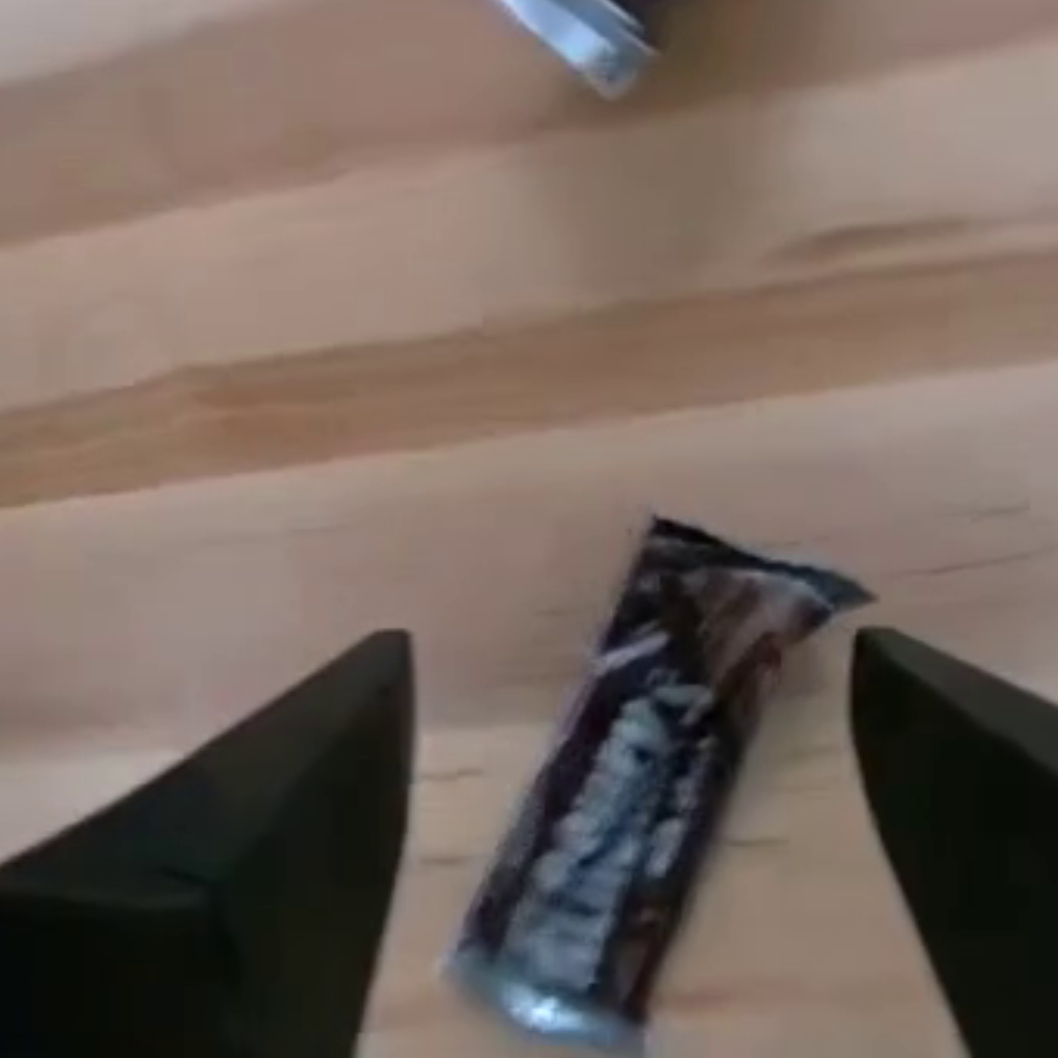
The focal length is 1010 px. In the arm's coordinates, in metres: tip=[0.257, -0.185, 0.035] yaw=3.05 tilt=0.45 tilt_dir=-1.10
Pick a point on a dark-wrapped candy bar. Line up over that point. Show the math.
Dark-wrapped candy bar: at (645, 785)
Going straight down, the gripper lands at: (691, 629)
Offset right in the picture: about -0.006 m
Offset up in the picture: about -0.022 m
Picture right, in the arm's axes = (cos(yaw), sin(yaw)) = (cos(3.05), sin(3.05)) = (-0.996, 0.091)
Picture up, in the arm's axes = (-sin(yaw), cos(yaw)) = (-0.091, -0.996)
Move = offset right * picture right + offset up * picture up = -0.006 * (-0.996, 0.091) + (-0.022) * (-0.091, -0.996) = (0.008, 0.021) m
Target = tip + move = (0.257, -0.185) + (0.008, 0.021) = (0.265, -0.164) m
Distance to move = sqrt(0.008^2 + 0.021^2) = 0.022 m
Lined up before moving (within 0.02 m)? 0.022 >= 0.02, so no
